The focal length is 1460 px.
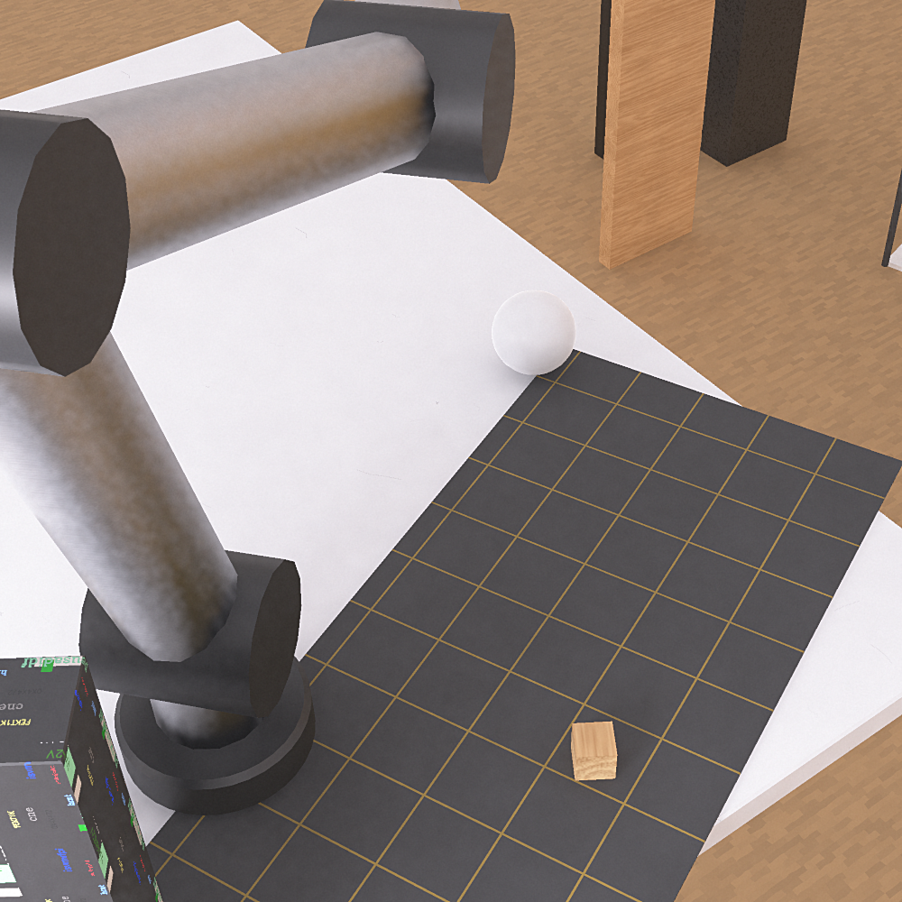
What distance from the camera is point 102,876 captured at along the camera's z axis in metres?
0.603

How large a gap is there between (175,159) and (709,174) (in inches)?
100.44

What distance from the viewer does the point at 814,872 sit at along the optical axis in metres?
1.849

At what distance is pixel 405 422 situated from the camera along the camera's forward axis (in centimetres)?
113.3

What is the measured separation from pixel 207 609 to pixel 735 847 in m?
1.285

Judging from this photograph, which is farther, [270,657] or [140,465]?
[270,657]

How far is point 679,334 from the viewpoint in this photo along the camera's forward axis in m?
2.640

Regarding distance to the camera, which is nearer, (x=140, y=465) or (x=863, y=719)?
(x=140, y=465)

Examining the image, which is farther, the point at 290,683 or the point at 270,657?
the point at 290,683

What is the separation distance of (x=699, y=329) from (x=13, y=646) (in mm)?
1858

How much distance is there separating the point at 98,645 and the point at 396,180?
69.2 cm

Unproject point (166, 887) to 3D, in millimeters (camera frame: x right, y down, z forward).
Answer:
(-165, 252, 845)

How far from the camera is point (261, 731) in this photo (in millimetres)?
879

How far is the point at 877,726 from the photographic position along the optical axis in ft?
3.073

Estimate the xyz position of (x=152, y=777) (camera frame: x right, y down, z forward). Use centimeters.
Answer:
(-17.6, 19.3, 86.2)

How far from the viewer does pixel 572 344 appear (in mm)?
1140

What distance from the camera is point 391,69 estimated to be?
739mm
